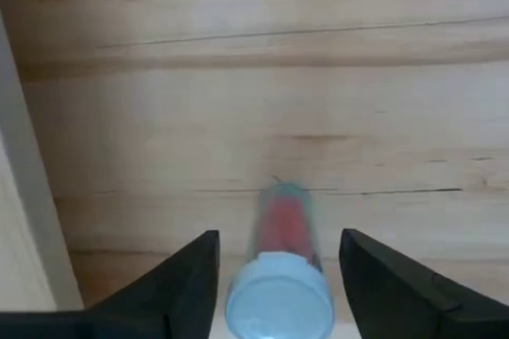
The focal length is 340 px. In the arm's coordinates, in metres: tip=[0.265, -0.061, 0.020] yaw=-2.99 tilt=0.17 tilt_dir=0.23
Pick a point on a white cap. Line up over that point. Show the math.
White cap: pixel (278, 298)
Spot straight below the gripper: (280, 244)
Gap right in the picture: about 0.002 m
Gap up in the picture: about -0.002 m
Picture right, in the arm's axes = (cos(yaw), sin(yaw)) = (cos(-2.99), sin(-2.99)) = (-0.989, -0.151)
Picture up, in the arm's axes = (-sin(yaw), cos(yaw)) = (0.151, -0.989)
Move = gap right * picture right + gap up * picture up = 0.002 * (-0.989, -0.151) + (-0.002) * (0.151, -0.989) = (-0.002, 0.002) m
Goal = tip + move = (0.265, -0.061) + (-0.002, 0.002) = (0.263, -0.059) m
Length of the move = sqrt((-0.002)^2 + 0.002^2) = 0.003 m
Lined up to begin with (within 0.02 m)? 0.003 < 0.02, so yes
